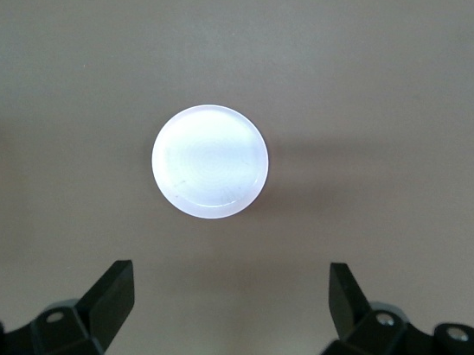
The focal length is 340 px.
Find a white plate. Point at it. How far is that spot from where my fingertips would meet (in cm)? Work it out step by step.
Where the fingertips would meet: pixel (234, 270), depth ≈ 16.4 cm
White plate: pixel (210, 162), depth ≈ 54.7 cm
Ahead = object depth − fingertip depth = 54.7 − 16.4 = 38.3 cm
Right of the fingertips ≈ -6.4 cm
Down from the fingertips ≈ -3.7 cm
Total distance = √(ahead² + right² + down²) = √(38.3² + (-6.4)² + (-3.7)²) = 39.0 cm
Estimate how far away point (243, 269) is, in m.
0.581
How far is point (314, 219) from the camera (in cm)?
56.6
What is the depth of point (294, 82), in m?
0.530
